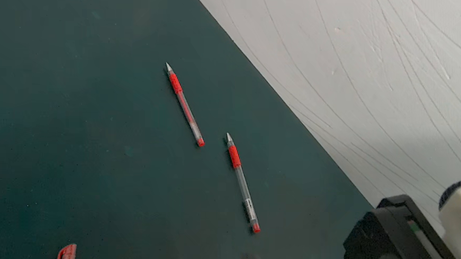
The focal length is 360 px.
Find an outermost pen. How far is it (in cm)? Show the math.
Position in the image: (234, 154)
Edges: (227, 133), (256, 232)
Size in pixels = √((256 − 227)² + (232 − 133)²) = 103 px
Real size ≈ 12.9 cm
Depth = focal length × real size / size in pixels = 360 × 12.9 / 103 = 45.1 cm
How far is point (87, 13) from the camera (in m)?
0.501
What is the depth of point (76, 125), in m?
0.368
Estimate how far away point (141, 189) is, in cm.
36.3
